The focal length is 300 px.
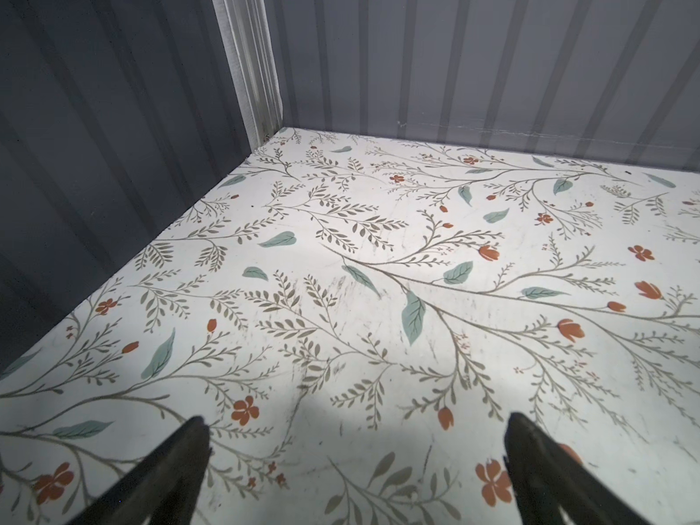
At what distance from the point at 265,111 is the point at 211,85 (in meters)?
0.082

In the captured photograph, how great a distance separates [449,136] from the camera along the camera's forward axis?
0.396 metres

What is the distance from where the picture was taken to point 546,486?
2.85 inches

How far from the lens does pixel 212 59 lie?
1.255ft

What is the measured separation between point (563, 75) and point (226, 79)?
16.16 inches

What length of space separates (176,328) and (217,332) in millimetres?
30

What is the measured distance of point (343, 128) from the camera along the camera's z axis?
43.8cm

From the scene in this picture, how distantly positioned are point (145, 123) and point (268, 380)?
0.308 metres

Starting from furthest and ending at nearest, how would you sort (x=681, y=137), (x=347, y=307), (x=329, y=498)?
(x=681, y=137)
(x=347, y=307)
(x=329, y=498)

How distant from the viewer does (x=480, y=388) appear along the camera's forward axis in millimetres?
165

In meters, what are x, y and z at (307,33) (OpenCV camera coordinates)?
(-0.054, -0.271, 0.376)

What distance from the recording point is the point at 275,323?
201 mm

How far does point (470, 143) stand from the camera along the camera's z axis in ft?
1.289

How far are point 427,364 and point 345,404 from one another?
53 millimetres

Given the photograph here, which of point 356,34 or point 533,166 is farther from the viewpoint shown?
point 356,34

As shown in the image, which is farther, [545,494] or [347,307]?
[347,307]

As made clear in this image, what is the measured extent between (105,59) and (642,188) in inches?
20.50

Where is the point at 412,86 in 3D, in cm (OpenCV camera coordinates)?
(7.9, -20.7, 37.4)

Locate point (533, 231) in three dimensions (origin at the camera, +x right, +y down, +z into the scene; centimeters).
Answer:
(15.5, -2.4, 25.0)

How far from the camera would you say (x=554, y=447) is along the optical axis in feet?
0.245

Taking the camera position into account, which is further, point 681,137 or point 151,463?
point 681,137

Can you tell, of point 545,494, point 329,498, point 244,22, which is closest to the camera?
point 545,494

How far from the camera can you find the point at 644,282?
21.0cm
